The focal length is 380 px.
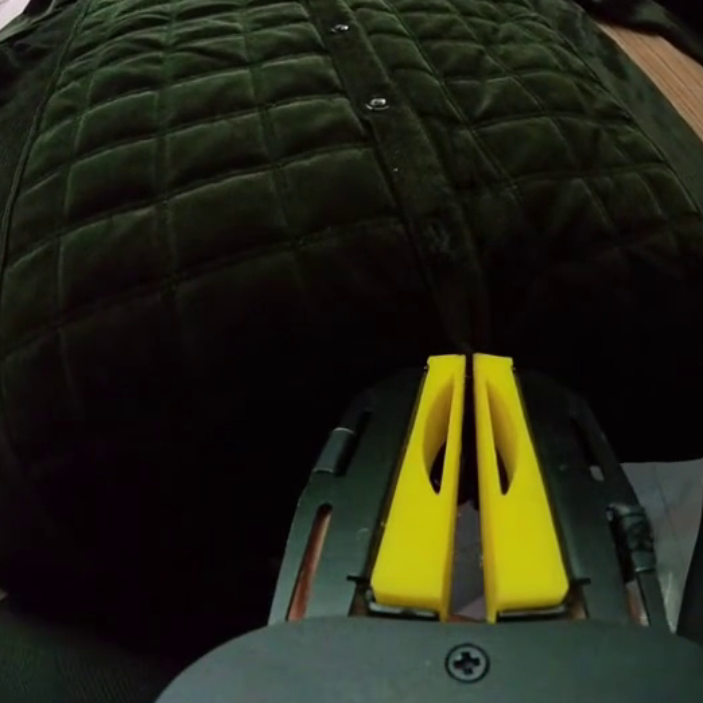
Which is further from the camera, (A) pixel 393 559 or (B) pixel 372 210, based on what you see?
(B) pixel 372 210

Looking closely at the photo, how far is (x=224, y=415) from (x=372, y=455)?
7.2cm

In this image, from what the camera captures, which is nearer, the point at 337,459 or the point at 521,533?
the point at 521,533

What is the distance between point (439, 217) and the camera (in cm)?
15.1

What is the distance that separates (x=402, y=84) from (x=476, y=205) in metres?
0.090

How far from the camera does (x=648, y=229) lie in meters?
0.161

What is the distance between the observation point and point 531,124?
17.6cm

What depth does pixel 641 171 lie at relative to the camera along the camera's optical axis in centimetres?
17.3

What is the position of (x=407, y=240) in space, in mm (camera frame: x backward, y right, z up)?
(-147, 21, 44)

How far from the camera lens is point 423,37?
20.0 centimetres

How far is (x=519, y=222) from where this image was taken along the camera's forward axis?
154 millimetres

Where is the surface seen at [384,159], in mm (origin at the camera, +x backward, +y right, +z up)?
(-159, 11, 85)

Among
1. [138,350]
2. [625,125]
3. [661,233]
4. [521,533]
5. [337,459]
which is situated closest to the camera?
[521,533]

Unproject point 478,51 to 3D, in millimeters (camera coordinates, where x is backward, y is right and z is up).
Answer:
(-200, 69, 203)

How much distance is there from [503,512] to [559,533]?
0.50 inches

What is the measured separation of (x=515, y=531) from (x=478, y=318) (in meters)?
0.096

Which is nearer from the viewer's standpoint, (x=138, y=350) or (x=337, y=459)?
(x=337, y=459)

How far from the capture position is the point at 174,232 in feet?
0.480

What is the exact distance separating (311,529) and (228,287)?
0.316 feet

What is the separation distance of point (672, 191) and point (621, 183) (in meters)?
0.048

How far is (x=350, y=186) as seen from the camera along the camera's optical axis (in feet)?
0.504

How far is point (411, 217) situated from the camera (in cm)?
15.0

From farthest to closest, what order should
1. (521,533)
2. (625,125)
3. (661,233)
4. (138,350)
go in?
(625,125) > (661,233) > (138,350) > (521,533)
